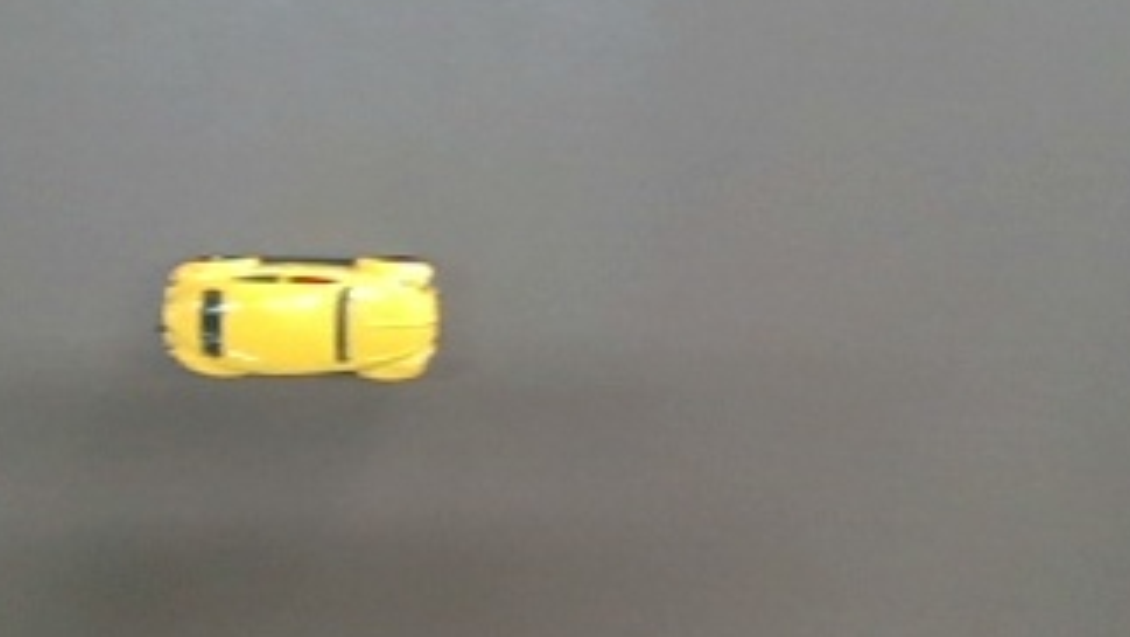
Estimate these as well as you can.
- range to the car at column 299, row 323 (centimeters): 51.7
- width of the car at column 299, row 323 in scene (centimeters): 4.4
- the car at column 299, row 323 long side (centimeters): 10.9
